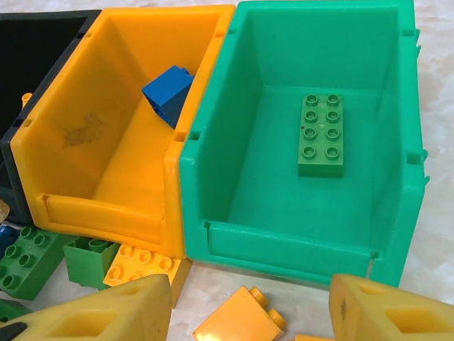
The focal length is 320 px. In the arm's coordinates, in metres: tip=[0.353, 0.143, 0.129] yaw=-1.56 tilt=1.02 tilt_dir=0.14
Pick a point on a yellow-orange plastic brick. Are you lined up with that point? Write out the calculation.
Yellow-orange plastic brick: at (237, 332)
Where the gripper would land, going straight down: (285, 324)
Offset right in the picture ≈ -0.025 m
Offset up in the picture ≈ -0.004 m
Picture right, in the arm's axes = (cos(yaw), sin(yaw)) = (cos(-1.56), sin(-1.56)) = (0.011, -1.000)
Picture up, in the arm's axes = (-sin(yaw), cos(yaw)) = (1.000, 0.011)
Move = offset right × picture right + offset up × picture up = -0.025 × (0.011, -1.000) + (-0.004) × (1.000, 0.011) = (-0.004, 0.025) m
Target = tip + move = (0.353, 0.143) + (-0.004, 0.025) = (0.349, 0.168) m
Length of the move = √((-0.004)² + 0.025²) = 0.025 m
Lined up (within 0.02 m)? 0.025 ≥ 0.02, so no
